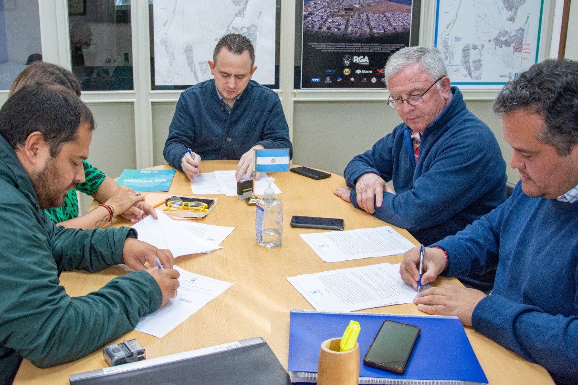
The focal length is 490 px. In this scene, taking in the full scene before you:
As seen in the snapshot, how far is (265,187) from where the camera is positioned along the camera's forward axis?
2.26 metres

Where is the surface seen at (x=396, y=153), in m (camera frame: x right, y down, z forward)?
(0.52, -0.19, 2.35)

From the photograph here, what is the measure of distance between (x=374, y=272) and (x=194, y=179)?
1.25 metres

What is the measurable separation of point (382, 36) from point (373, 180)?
2213 mm

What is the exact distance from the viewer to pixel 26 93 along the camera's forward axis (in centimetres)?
108

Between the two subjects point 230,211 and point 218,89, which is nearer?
point 230,211

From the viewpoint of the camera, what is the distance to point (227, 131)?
2.90 metres

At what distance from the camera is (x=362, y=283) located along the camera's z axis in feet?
4.40

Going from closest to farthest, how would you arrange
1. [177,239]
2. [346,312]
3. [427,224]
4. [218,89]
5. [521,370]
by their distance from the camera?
[521,370]
[346,312]
[177,239]
[427,224]
[218,89]

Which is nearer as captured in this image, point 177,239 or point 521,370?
point 521,370

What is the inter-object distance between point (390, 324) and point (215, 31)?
3052mm

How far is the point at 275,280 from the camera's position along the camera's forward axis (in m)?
1.36

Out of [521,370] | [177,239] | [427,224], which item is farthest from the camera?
[427,224]

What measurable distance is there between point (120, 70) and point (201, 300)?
2809 millimetres

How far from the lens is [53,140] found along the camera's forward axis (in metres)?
1.09

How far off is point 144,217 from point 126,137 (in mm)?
2100

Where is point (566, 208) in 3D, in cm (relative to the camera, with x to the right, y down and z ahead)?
(68, 4, 119)

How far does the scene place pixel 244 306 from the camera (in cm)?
122

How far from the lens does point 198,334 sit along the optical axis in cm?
109

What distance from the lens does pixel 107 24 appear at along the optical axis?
351 cm

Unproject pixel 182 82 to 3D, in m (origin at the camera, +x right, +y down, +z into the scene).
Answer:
(-0.80, -0.83, 3.66)

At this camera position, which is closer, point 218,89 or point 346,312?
point 346,312

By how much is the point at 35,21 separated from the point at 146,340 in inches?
123
